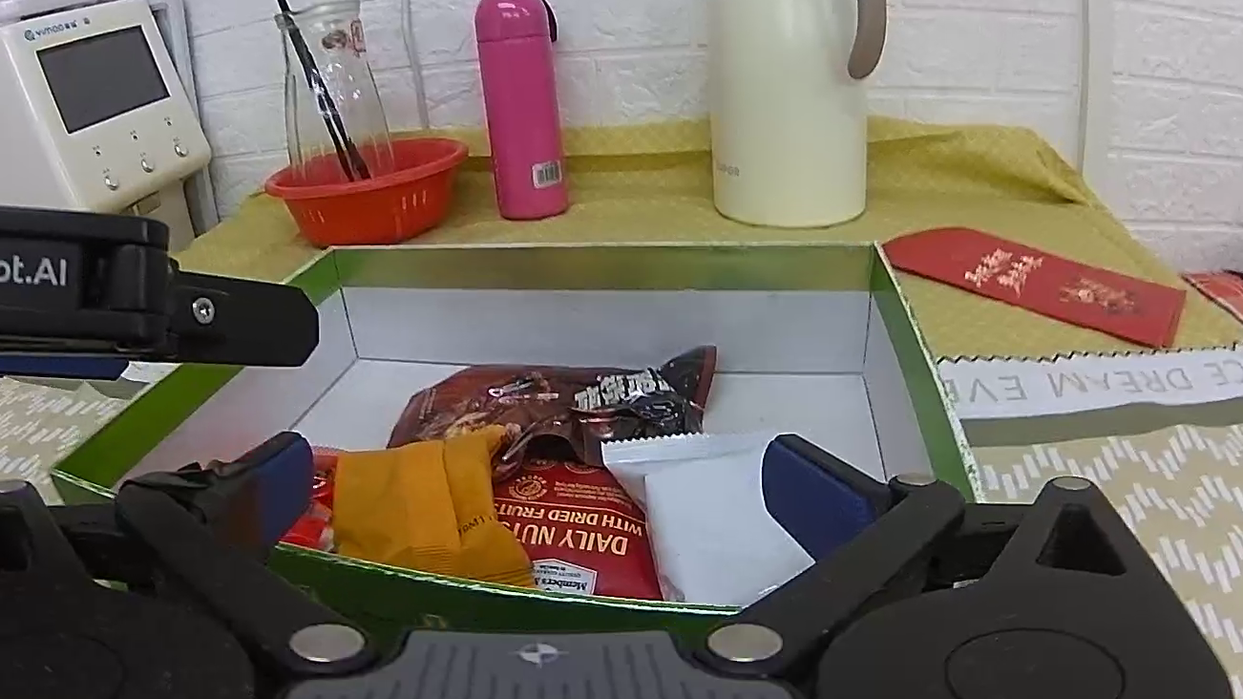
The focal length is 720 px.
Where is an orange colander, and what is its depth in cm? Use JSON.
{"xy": [368, 191], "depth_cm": 55.9}
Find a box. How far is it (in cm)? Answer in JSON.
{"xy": [909, 340], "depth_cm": 22.7}
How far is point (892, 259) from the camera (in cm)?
45.3
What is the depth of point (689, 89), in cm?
63.9
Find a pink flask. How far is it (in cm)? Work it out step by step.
Location: (522, 105)
Edge pixels: (484, 108), (558, 101)
Size in the image = sqrt((558 - 484)^2 + (108 - 101)^2) = 74 px
Actual size: about 6.4 cm
Distance = focal length * actual size / size in the image = 720 * 6.4 / 74 = 62.3 cm
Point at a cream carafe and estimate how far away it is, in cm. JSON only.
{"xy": [790, 62], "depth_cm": 49.5}
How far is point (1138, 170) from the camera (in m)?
0.528
